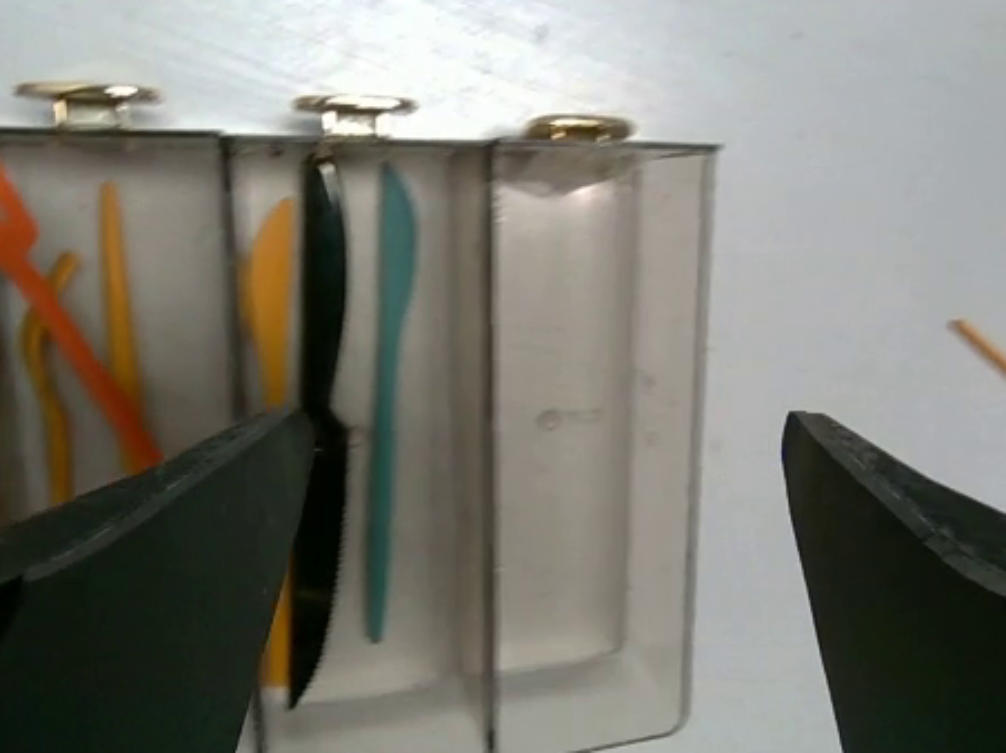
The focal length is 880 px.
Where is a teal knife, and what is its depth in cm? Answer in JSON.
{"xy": [387, 392], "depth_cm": 34.0}
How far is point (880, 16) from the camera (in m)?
0.383
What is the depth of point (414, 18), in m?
0.321
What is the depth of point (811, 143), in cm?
38.3
